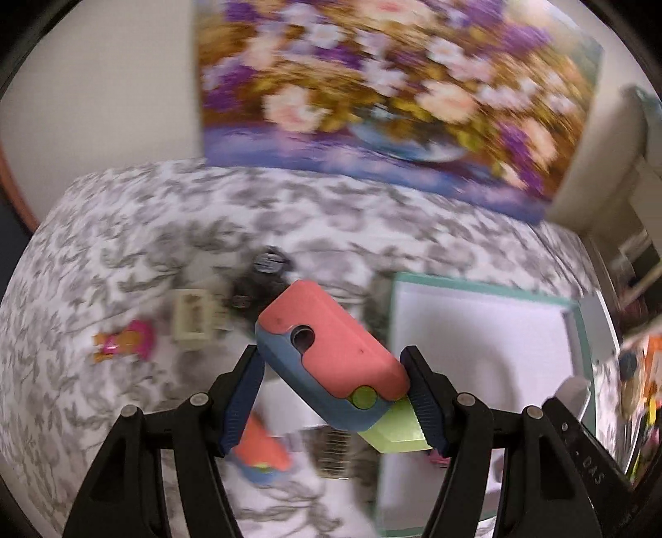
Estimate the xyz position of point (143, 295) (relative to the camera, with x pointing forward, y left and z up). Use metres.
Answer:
(0.234, 0.214, -0.013)

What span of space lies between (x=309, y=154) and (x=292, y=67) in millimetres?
136

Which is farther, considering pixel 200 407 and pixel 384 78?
pixel 384 78

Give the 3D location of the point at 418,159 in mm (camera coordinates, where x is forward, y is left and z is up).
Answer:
(313, -126, 177)

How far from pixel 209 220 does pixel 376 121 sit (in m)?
0.256

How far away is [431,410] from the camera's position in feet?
0.246

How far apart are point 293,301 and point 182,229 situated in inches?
10.32

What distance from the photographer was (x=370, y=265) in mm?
260

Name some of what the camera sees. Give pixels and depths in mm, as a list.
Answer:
- leaf-patterned cloth [124, 232]: 280 mm
- teal-rimmed white tray [488, 286]: 232 mm
- coral-and-blue toy cutter [331, 352]: 102 mm

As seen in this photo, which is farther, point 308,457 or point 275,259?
point 275,259

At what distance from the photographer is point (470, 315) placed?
24.3 cm

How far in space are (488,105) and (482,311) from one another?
0.891 ft

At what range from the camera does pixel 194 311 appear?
20.9 centimetres

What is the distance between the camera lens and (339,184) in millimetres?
341

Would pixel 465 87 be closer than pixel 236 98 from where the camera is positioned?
Yes

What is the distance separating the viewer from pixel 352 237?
0.951 ft

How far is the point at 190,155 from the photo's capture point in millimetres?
378

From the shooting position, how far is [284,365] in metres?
0.102
